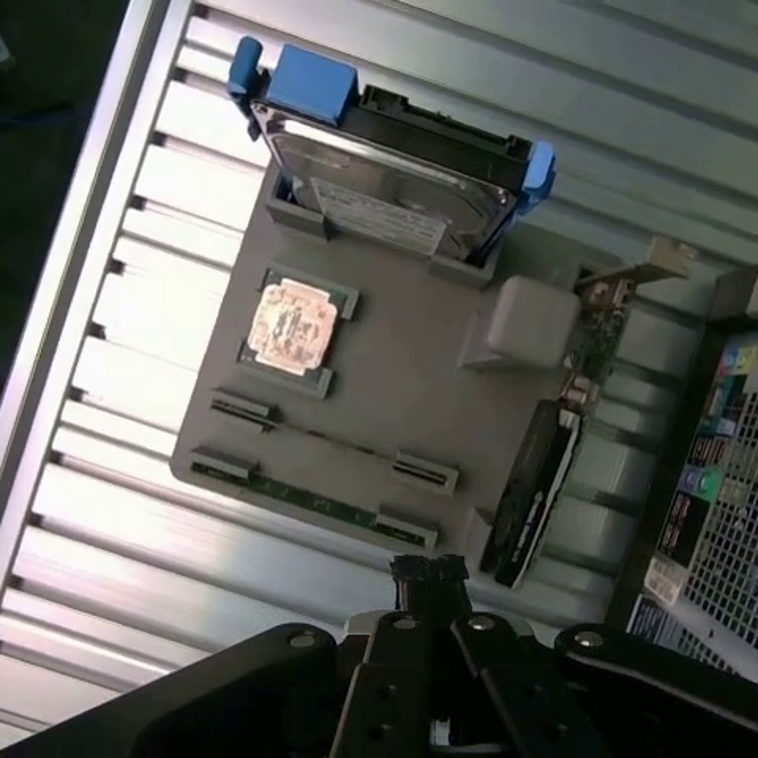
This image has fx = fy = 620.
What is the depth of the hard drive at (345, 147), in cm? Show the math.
Actual size: about 11.1 cm
Opposite edges: (239, 106), (518, 216)
Apparent size = sqrt((518 - 239)^2 + (216 - 106)^2) = 300 px
Depth = focal length * actual size / apparent size = 620 * 11.1 / 300 = 22.9 cm
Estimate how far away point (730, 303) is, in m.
0.337
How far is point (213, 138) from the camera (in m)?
0.365
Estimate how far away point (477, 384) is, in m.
0.361
